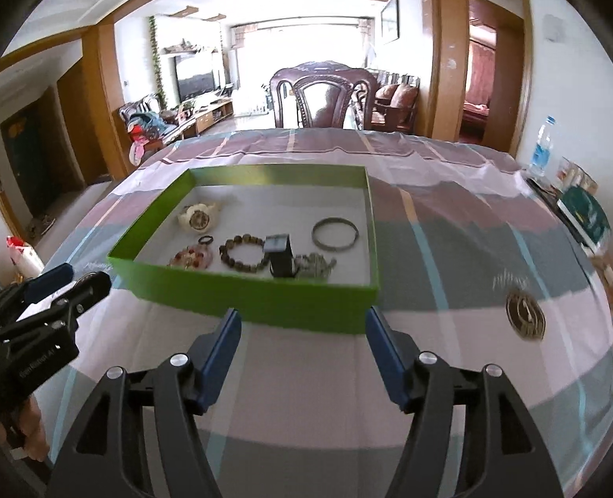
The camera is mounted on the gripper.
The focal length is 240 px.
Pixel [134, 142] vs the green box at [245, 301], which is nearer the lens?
the green box at [245, 301]
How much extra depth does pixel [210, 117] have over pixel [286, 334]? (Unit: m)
3.332 m
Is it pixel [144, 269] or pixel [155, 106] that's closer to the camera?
pixel [144, 269]
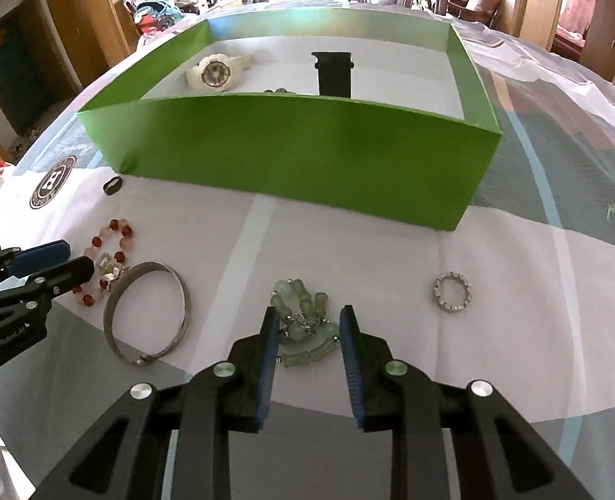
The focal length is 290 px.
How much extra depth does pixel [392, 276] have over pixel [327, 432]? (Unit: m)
0.036 m
